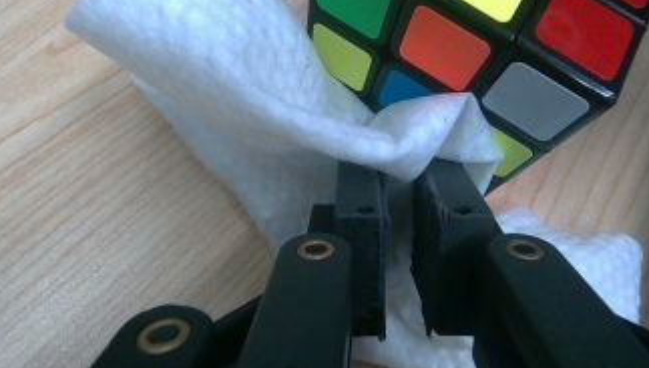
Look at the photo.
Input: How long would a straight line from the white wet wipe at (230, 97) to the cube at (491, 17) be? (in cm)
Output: approx. 4.6 cm
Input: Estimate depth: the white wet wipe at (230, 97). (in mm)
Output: approx. 68 mm
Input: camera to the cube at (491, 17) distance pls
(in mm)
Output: approx. 71 mm
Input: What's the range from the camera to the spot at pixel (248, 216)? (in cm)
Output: approx. 11.0 cm
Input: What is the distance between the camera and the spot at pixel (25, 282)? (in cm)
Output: approx. 10.1 cm
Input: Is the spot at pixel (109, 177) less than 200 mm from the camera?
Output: yes
